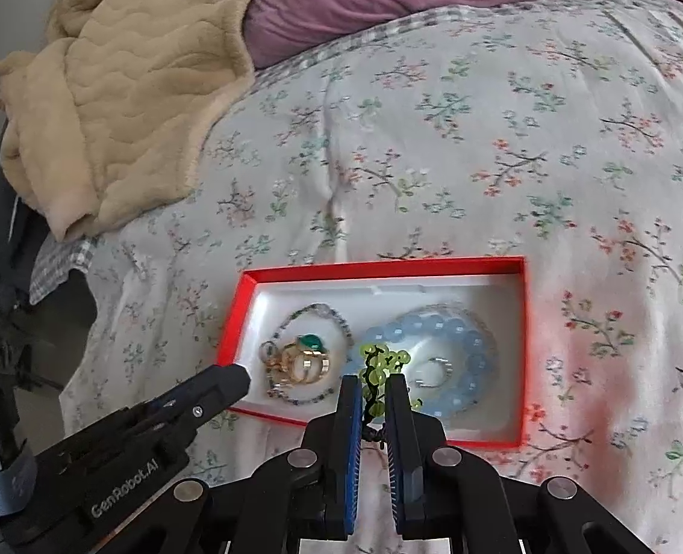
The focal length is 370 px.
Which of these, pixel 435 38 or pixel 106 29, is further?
pixel 106 29

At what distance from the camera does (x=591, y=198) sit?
0.683ft

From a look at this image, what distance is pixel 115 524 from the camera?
8.3 cm

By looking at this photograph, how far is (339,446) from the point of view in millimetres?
84

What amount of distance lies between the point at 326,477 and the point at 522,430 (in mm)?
96

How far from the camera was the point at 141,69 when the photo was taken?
1.786 feet

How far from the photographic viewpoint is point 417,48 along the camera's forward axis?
325 millimetres

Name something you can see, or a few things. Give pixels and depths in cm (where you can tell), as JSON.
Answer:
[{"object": "beige blanket", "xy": [120, 67], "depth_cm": 55.0}, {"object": "pale blue beaded bracelet", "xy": [464, 344]}, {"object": "lime-green beaded bracelet", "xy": [382, 362]}, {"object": "red box", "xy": [524, 326], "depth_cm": 15.6}]

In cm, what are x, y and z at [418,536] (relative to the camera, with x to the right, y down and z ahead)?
(1.5, 5.5, 6.3)

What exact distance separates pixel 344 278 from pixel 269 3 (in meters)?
0.491

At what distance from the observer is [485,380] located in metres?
0.165

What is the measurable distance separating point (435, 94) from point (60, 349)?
1.566 meters

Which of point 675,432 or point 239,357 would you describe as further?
point 239,357

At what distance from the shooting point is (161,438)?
0.116m

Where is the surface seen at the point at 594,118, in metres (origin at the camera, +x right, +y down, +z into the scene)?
(0.197, -0.130, 0.225)

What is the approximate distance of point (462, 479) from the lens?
0.067 meters

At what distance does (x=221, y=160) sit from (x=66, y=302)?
87.2 cm
